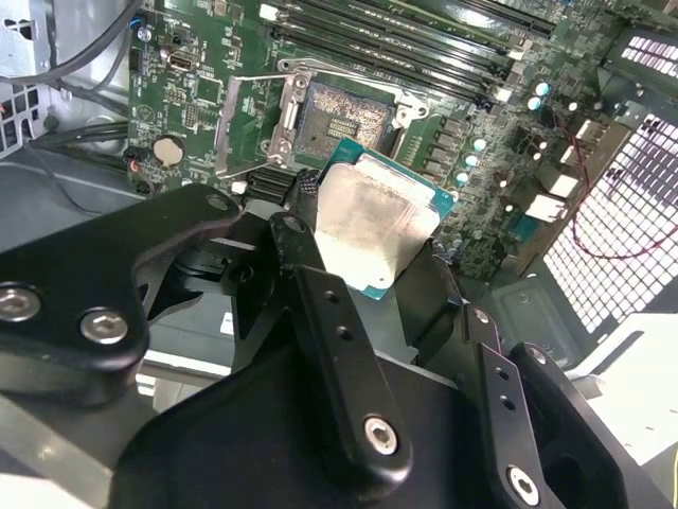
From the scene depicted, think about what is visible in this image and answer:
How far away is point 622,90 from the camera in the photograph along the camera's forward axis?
25.6 centimetres

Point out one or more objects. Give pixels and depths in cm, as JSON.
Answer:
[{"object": "cpu", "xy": [372, 227], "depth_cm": 14.4}]

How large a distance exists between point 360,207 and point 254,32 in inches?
6.91

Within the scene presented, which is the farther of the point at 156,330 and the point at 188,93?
the point at 188,93

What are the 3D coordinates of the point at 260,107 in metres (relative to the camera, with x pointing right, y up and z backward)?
(-0.052, 0.097, -0.281)

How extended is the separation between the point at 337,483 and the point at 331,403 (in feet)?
0.036

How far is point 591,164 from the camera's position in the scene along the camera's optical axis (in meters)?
0.275

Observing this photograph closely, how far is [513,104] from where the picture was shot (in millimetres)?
276

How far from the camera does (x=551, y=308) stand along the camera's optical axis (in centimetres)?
27.4

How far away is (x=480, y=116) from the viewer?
0.924 feet

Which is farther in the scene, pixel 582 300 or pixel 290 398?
pixel 582 300

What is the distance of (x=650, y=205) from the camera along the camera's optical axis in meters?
0.223

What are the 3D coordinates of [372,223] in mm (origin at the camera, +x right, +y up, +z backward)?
(12, 10, -143)

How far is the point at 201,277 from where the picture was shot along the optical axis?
104mm

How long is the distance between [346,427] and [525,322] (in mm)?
247

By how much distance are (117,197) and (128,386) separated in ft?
0.926

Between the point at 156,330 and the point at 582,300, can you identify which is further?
the point at 582,300

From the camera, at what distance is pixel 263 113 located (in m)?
0.284
